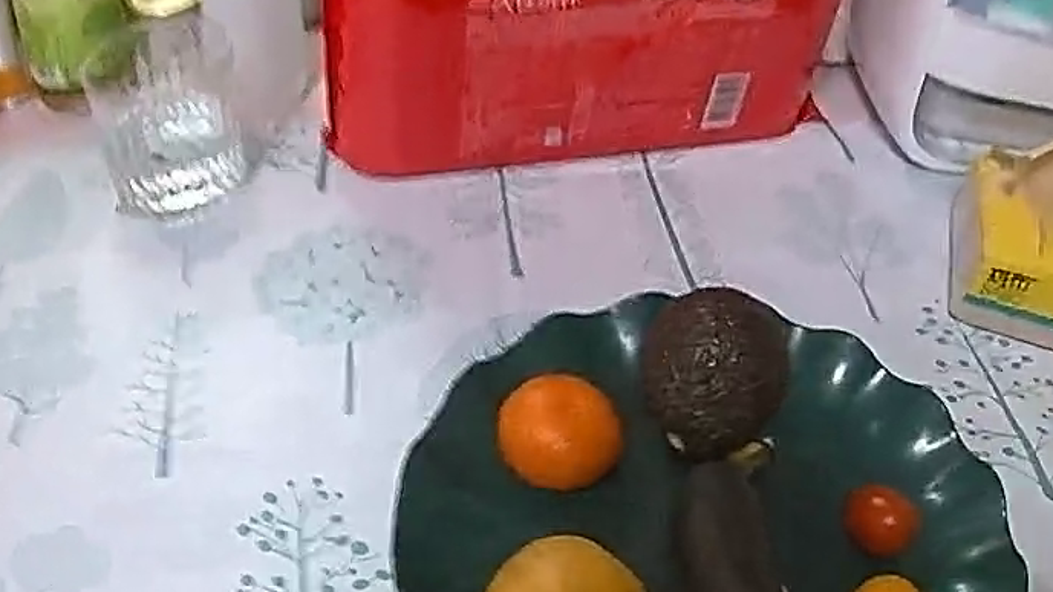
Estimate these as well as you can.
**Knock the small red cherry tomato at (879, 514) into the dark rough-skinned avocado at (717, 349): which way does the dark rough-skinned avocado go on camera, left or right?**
Left

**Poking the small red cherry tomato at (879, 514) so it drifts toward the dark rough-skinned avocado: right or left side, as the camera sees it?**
Right

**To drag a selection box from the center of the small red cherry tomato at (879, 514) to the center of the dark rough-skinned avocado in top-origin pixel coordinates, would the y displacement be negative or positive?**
Negative

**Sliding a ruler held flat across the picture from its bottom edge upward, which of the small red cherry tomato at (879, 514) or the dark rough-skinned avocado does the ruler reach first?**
The small red cherry tomato

